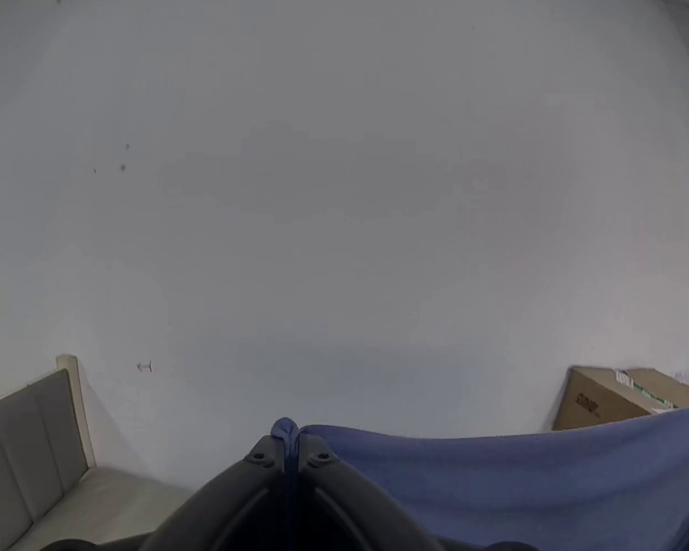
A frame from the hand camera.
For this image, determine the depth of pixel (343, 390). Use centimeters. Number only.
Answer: 75.4
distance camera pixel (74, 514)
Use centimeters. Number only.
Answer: 45.3
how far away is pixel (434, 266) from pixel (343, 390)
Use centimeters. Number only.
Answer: 37.6
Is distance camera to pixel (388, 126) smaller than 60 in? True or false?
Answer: True
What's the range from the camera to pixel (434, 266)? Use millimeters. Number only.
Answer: 752
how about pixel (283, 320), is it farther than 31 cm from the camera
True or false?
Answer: True
